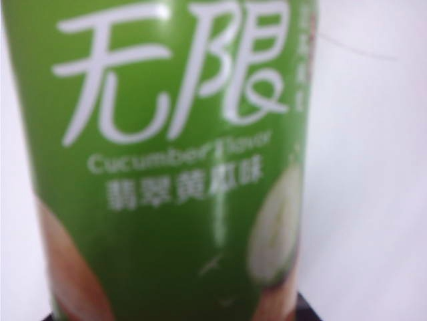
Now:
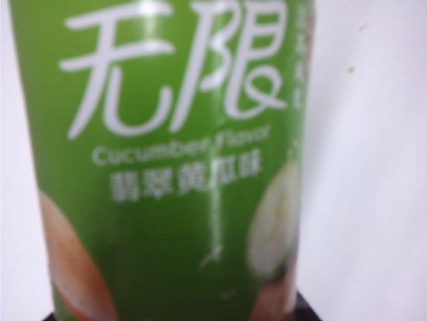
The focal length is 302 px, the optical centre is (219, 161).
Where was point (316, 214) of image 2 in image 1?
[389, 212]
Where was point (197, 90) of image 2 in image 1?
moved
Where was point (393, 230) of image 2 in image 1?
out of view
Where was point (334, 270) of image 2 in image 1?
[392, 288]
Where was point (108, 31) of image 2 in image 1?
moved
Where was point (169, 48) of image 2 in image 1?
moved
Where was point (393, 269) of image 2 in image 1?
out of view
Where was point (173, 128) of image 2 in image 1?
moved
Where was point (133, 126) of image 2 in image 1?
moved
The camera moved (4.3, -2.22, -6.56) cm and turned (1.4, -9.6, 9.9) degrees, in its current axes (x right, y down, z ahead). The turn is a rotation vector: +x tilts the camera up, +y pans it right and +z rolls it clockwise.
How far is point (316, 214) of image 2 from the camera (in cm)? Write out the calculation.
In image 1: (389, 212)
Lens distortion: small
Corrected for the turn = (389, 212) rotated by (-1.4, 9.6, -9.9) degrees = (472, 188)
Shift in x = 472 − 316 = 156 px
Pixels from centre = 472 − 219 = 253 px
Depth = (focal length × move right − pixels from centre × move ahead) ÷ shift = (302 × 4.3 − 253 × (-6.56)) ÷ 156 = (1298.6 − (-1659.68)) ÷ 156 = 2958.28 ÷ 156 = 19.0 cm
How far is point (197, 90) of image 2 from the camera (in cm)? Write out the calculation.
In image 1: it moved, so can't triangulate
Estimated depth ≈ 5.3 cm
